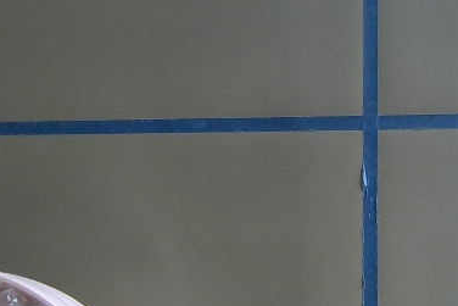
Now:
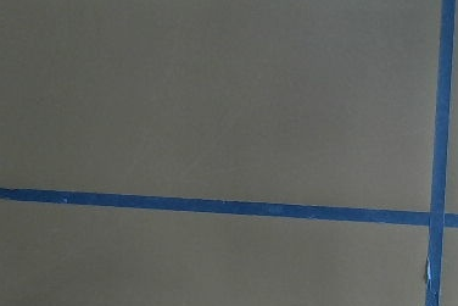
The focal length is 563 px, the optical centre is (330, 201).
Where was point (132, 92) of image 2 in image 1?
[37, 10]
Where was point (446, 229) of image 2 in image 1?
[381, 132]
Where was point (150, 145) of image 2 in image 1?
[60, 66]
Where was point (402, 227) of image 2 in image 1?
[334, 133]
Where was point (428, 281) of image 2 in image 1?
[364, 188]
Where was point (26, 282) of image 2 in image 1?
out of view
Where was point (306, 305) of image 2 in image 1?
[238, 223]
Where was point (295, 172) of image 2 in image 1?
[217, 83]
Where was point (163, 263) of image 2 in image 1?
[84, 191]
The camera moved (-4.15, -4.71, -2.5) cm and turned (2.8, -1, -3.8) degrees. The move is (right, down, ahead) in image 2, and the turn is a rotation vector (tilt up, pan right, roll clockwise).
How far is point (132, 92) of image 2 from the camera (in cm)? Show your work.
Match in image 1: (37, 10)
Lens distortion: small
With the camera's turn undone = (37, 10) rotated by (-2.8, 1, 3.8) degrees = (66, 24)
Disparity in y = 24 - 92 = -68 px
Pixels from centre = 24 - 201 = -177 px
Depth = (focal length * move down - pixels from centre * move ahead) / disparity = (563 * (-4.71) - (-177) * (-2.5)) / (-68) = (-2651.73 - 442.5) / (-68) = -3094.23 / (-68) = 45.5 cm
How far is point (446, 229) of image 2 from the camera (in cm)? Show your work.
Match in image 1: (381, 132)
Lens distortion: small
With the camera's turn undone = (381, 132) rotated by (-2.8, 1, 3.8) degrees = (394, 164)
Disparity in y = 164 - 229 = -65 px
Pixels from centre = 164 - 201 = -37 px
Depth = (focal length * move down - pixels from centre * move ahead) / disparity = (563 * (-4.71) - (-37) * (-2.5)) / (-65) = (-2651.73 - 92.5) / (-65) = -2744.23 / (-65) = 42.2 cm
